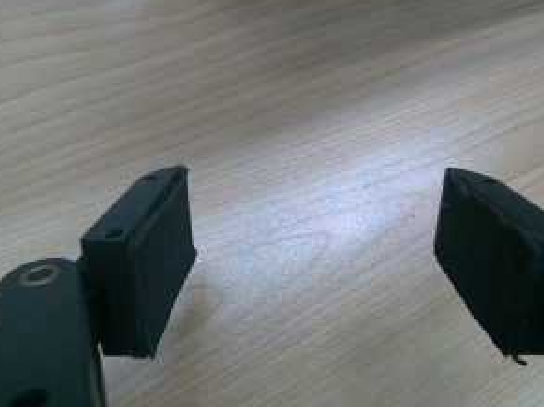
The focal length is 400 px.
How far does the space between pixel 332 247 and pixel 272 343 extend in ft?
0.119

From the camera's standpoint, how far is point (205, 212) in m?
0.134

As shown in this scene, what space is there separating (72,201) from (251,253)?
0.061 m

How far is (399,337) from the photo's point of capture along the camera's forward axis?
4.73 inches

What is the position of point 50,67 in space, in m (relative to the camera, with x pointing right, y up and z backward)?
(-0.086, 0.053, -0.158)

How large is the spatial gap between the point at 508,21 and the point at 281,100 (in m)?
0.132

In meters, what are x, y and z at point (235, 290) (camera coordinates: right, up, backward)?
(-0.011, -0.026, -0.123)

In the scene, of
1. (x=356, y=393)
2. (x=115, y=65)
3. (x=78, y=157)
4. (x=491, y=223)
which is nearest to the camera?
(x=491, y=223)

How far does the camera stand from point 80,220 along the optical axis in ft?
0.426

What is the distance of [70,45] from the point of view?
164mm

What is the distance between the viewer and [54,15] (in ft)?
0.559

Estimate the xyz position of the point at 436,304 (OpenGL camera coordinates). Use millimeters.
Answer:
(52, -32, -125)

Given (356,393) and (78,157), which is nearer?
(356,393)

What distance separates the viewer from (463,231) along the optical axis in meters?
0.088

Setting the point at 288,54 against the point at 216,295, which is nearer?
the point at 216,295

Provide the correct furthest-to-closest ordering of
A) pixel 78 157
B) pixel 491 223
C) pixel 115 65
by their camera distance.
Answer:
pixel 115 65
pixel 78 157
pixel 491 223

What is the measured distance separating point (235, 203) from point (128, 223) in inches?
2.44

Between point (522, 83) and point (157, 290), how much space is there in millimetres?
181

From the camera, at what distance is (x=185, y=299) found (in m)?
0.121

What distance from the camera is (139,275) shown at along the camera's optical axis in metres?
0.075

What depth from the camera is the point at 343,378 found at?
11.4 centimetres

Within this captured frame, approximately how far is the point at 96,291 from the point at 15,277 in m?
0.014

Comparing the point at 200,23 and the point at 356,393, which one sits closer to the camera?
the point at 356,393
